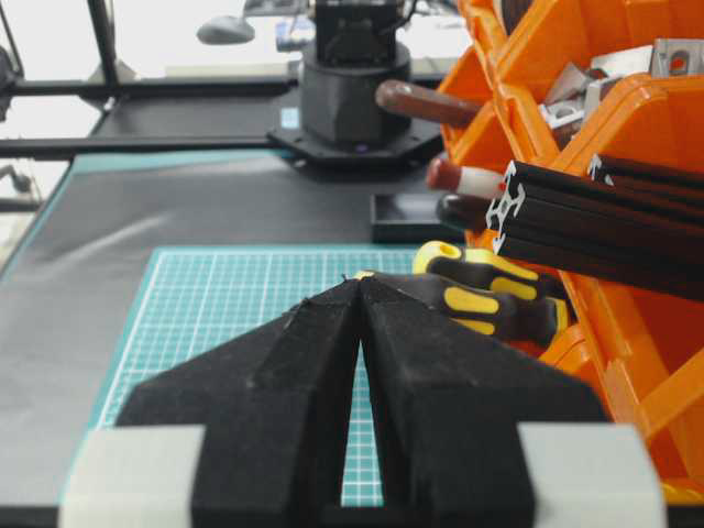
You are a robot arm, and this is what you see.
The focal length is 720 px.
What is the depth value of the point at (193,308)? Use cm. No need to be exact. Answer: Roughly 55cm from the viewpoint.
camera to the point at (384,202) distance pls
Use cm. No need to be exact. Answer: The point at (384,202) sits about 63cm away.
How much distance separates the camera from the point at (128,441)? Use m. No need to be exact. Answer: 0.07m, roughly.
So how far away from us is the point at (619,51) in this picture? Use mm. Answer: 293mm.
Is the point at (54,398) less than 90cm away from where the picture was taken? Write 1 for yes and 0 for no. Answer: 1
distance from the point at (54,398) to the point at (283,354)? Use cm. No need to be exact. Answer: About 44cm, straight-line.
